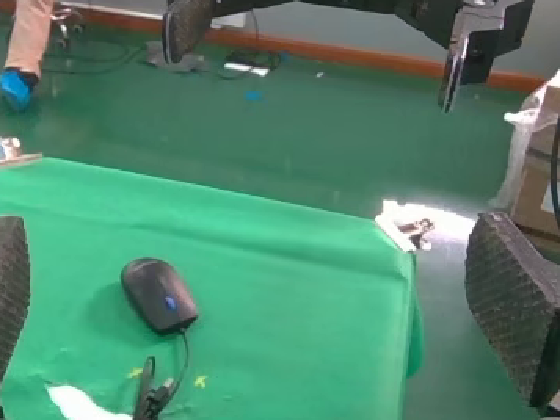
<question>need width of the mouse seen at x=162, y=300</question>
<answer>Approximately 0.057 m.</answer>
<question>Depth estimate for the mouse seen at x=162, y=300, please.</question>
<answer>That's 0.702 m.</answer>
